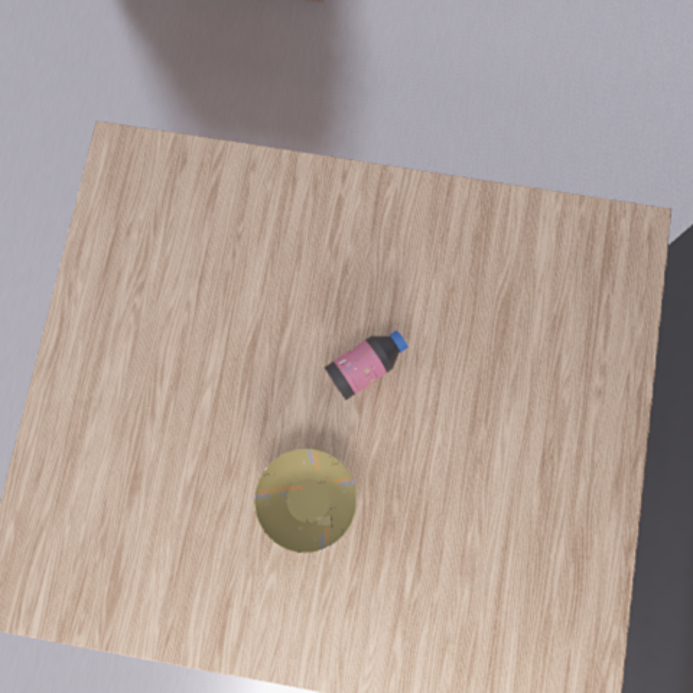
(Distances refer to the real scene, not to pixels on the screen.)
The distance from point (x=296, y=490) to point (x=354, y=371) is 7 inches.
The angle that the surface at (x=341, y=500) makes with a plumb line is 40 degrees.
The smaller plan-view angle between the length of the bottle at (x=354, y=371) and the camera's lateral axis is 34 degrees.
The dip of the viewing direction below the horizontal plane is 79 degrees.
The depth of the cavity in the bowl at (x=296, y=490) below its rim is 2 inches.
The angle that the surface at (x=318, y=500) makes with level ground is 0 degrees.
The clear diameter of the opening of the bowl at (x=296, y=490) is 5 inches.
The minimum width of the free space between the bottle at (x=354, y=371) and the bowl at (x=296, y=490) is 3 inches.
